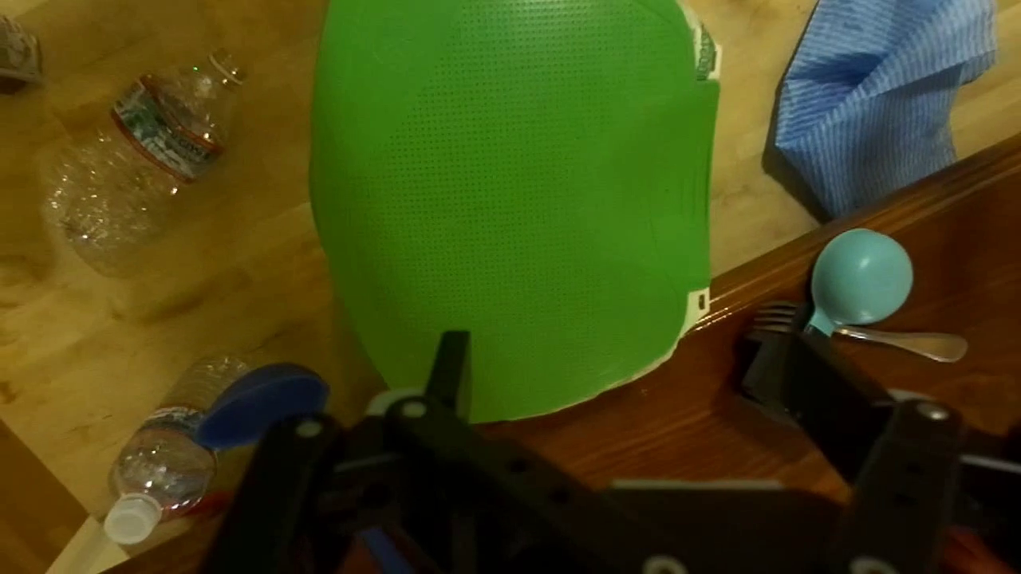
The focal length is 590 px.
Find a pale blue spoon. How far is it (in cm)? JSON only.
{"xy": [861, 274], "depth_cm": 41.4}
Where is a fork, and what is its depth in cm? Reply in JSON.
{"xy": [917, 343], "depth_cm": 46.6}
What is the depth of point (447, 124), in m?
0.286
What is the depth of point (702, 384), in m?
0.457
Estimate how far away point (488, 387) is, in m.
0.354
